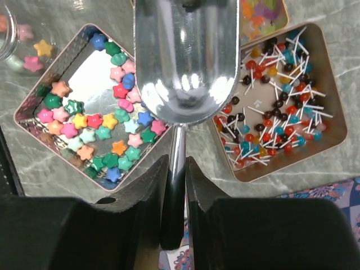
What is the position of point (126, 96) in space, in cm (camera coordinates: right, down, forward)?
(-8.8, -5.8, 33.8)

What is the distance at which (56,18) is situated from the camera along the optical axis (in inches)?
12.62

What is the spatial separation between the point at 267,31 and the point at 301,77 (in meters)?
0.091

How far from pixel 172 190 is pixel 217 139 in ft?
0.756

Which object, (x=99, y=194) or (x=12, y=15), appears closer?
(x=12, y=15)

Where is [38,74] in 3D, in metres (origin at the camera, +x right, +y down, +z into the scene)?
(-0.215, -0.087, 0.321)

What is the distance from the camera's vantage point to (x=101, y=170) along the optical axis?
357 mm

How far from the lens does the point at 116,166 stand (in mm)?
350

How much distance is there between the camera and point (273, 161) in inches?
13.72

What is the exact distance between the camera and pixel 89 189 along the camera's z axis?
0.368 meters

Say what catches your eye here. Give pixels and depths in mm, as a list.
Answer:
- shiny steel scoop (185,56): 121 mm
- pastel star-shaped candies (85,120): 332 mm
- bronze rectangular tin (90,76): 335 mm

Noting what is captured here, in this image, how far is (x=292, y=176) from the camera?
15.36 inches

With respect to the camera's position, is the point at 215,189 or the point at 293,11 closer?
the point at 215,189

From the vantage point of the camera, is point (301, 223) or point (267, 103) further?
point (267, 103)

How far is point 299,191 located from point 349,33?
274mm

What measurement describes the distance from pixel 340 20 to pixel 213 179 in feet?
1.076

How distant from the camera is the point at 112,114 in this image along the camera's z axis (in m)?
0.338

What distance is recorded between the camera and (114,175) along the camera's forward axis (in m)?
0.346
